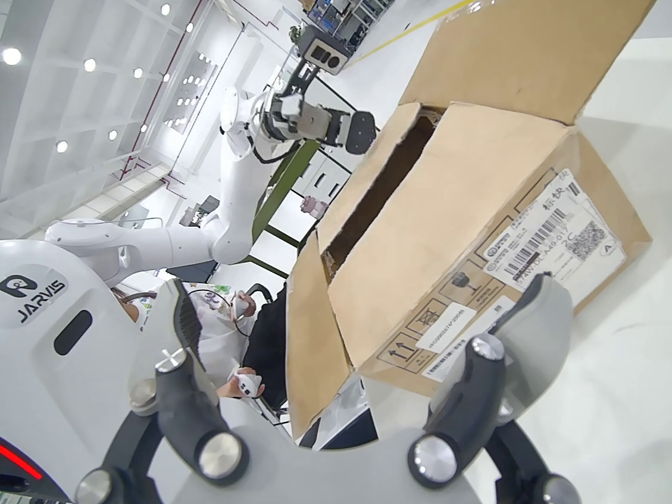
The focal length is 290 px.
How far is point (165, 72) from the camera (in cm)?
562.9
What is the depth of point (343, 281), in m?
0.311
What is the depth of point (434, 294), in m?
0.207
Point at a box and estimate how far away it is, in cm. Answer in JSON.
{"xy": [480, 188], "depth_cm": 20.0}
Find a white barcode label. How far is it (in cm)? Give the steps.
Position in the image: (561, 234)
Endpoints: (519, 289), (598, 211)
Span in pixels = sqrt((598 - 519)^2 + (289 - 211)^2) = 111 px
Real span: about 7.8 cm
Depth = focal length * real span / span in pixels = 290 * 7.8 / 111 = 20.4 cm
